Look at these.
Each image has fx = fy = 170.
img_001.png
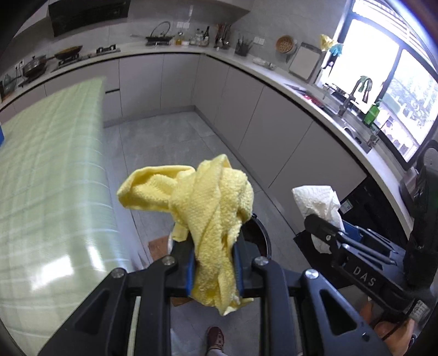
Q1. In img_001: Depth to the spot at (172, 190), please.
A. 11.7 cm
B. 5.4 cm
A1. A

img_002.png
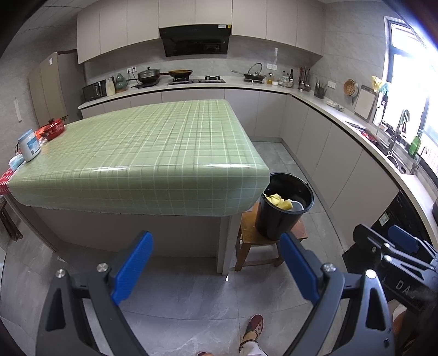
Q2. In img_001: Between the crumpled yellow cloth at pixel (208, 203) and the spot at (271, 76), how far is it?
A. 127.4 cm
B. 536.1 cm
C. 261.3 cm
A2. A

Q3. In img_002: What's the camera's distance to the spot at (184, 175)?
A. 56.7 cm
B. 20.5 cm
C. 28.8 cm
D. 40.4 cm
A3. D

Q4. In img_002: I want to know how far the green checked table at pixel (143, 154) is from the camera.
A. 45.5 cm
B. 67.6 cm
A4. A

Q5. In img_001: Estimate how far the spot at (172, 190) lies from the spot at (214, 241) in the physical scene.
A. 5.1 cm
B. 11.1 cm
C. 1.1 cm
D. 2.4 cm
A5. A

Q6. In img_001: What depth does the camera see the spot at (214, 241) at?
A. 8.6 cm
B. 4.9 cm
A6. A

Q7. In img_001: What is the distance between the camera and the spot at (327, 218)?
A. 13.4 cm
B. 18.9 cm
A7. A

